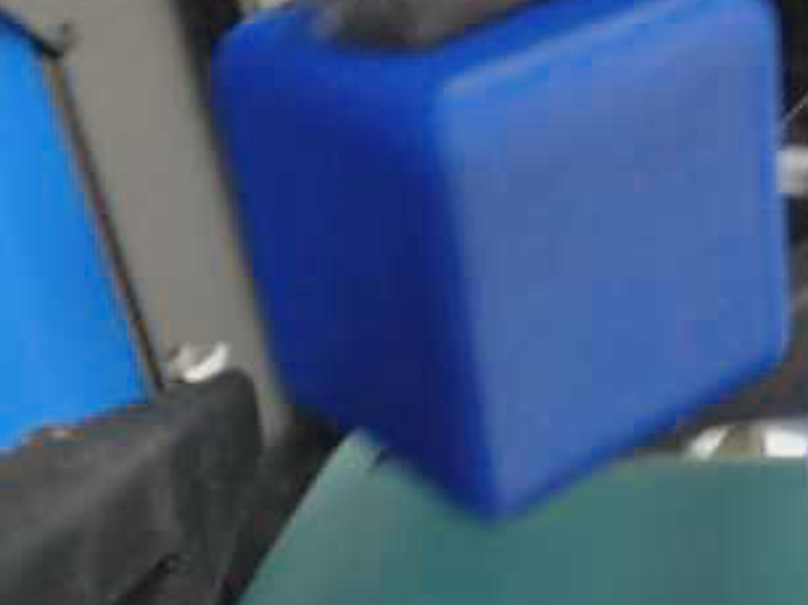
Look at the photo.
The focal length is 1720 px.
In camera coordinates, the blue block at (518, 225) has a depth of 12.6cm.
The blue block at (518, 225) has a width of 4.5cm.
